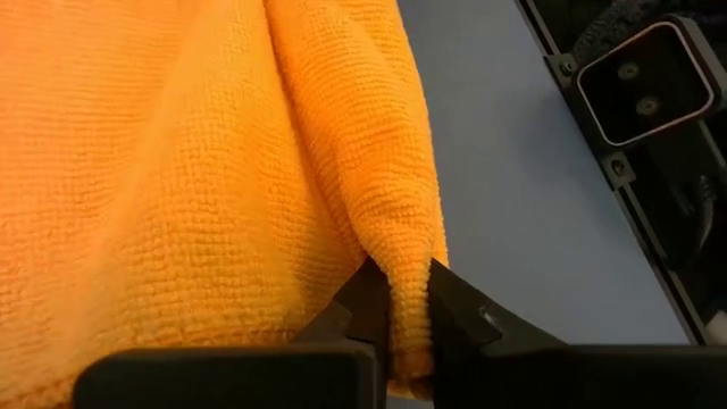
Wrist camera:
Should the TCP slide left or right to align with the cloth located at (218, 158)?
left
In the wrist-mounted camera's frame, is an up or a down shift needed to point at the cloth located at (218, 158)?
up
